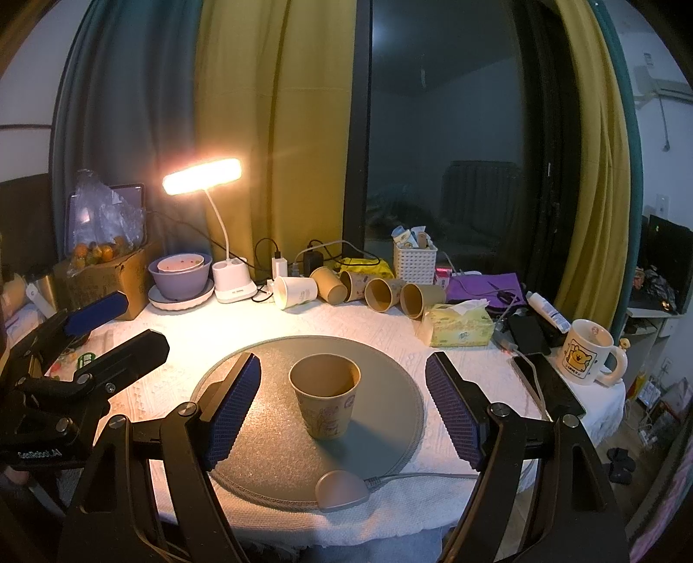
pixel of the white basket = column 414, row 260
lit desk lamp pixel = column 225, row 243
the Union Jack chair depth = no Union Jack chair in view
